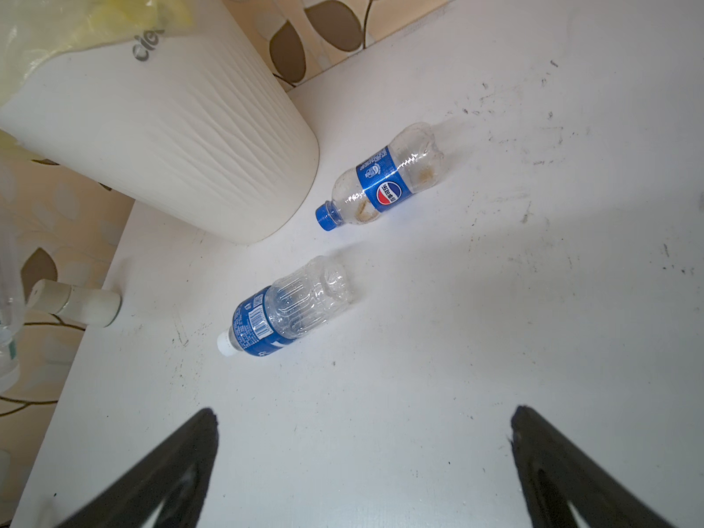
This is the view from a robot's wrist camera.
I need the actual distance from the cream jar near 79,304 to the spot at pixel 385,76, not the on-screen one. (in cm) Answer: 63.4 centimeters
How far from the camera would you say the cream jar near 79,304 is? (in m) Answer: 0.545 meters
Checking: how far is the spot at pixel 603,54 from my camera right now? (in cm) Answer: 28.4 centimeters
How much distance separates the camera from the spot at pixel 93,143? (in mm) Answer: 270 millimeters
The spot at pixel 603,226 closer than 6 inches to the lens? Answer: no
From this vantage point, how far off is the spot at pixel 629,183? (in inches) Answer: 9.2 inches
